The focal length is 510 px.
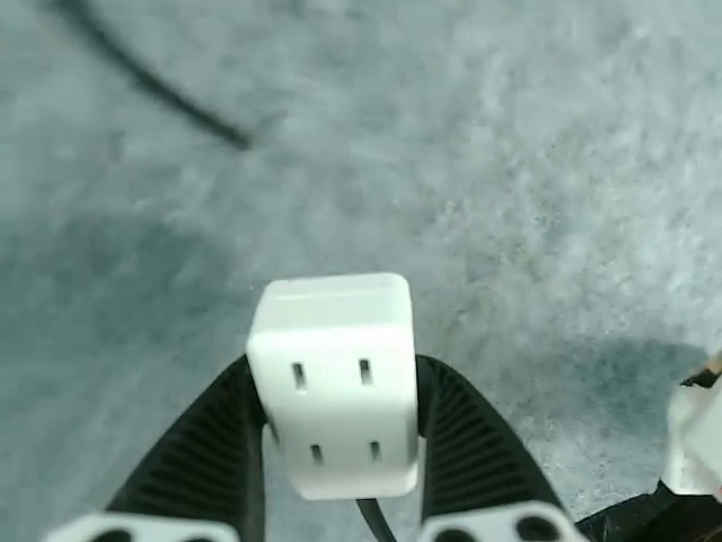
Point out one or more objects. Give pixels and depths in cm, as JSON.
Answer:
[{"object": "outlet socket", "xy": [331, 340], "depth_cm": 9.7}]

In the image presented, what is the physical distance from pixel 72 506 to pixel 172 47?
158mm

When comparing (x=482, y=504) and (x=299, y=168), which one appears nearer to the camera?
(x=482, y=504)

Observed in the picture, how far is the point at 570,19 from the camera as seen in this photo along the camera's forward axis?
137 millimetres

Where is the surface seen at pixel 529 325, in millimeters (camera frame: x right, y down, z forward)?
(57, 20, 186)

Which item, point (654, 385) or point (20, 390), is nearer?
point (20, 390)

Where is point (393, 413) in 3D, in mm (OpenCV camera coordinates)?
(4, 29, 106)

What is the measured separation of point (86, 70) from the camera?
12.0 centimetres

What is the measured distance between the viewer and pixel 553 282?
17.9cm

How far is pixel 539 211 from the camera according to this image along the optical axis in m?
0.164

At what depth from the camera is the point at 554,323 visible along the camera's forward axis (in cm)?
18.8

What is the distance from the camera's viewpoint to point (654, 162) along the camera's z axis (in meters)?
0.165

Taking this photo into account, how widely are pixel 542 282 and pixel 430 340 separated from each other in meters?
0.044

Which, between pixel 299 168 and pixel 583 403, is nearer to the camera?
pixel 299 168

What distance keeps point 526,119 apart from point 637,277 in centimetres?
7.9

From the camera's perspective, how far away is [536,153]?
15.4 cm

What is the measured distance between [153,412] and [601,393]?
0.564 ft

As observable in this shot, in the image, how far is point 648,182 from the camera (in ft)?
0.550
